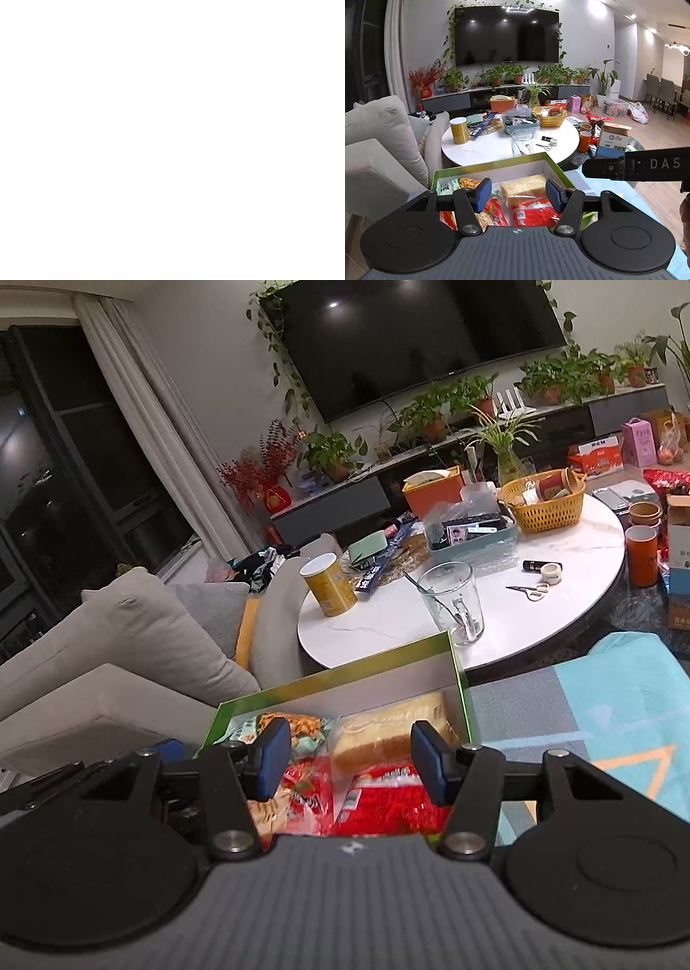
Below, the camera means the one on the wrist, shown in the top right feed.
camera range to the green-rimmed cardboard box seen at x=495, y=165:
36.9 cm
the yellow can seen at x=459, y=133 z distance from camera:
74.3 cm
the round white table seen at x=495, y=147 or point x=574, y=91 farther away:
point x=574, y=91
point x=629, y=211 distance from viewpoint:
6.5 cm
point x=423, y=40 camera depth:
160.4 cm
camera-to-point x=516, y=14 distance:
178.3 cm
